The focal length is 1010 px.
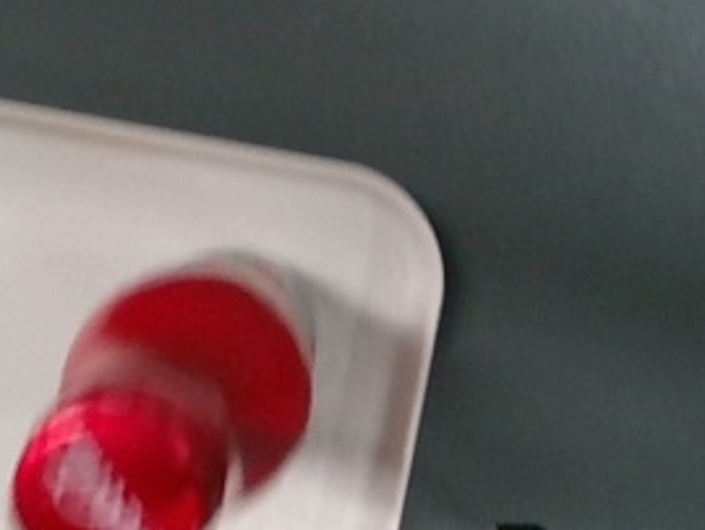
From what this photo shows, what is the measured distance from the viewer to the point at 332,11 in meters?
0.323

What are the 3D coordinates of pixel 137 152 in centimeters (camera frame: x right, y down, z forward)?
(-7.0, -3.6, 31.8)

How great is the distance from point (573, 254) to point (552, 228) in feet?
0.035

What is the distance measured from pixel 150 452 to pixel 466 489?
163 mm

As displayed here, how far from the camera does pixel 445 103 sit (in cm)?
32.6

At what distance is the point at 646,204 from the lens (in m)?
0.332

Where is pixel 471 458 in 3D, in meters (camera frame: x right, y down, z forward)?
(0.037, 0.061, 0.332)

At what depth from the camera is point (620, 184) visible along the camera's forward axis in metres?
0.331

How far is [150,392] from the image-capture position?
200 millimetres

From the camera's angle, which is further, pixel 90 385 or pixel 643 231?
pixel 643 231

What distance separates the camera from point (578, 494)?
335 mm

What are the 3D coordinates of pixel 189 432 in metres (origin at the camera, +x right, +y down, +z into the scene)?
(-0.032, 0.033, 0.197)

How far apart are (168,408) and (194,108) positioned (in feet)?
0.483

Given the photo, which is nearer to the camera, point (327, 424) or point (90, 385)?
point (90, 385)

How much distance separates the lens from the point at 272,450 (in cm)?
24.7

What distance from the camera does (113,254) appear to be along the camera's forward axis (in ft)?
1.047

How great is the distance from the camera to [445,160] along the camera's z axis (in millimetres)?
327

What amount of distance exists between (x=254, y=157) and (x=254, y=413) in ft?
0.355

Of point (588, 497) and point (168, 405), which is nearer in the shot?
point (168, 405)

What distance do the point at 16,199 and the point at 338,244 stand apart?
10.5cm

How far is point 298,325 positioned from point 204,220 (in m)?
0.068
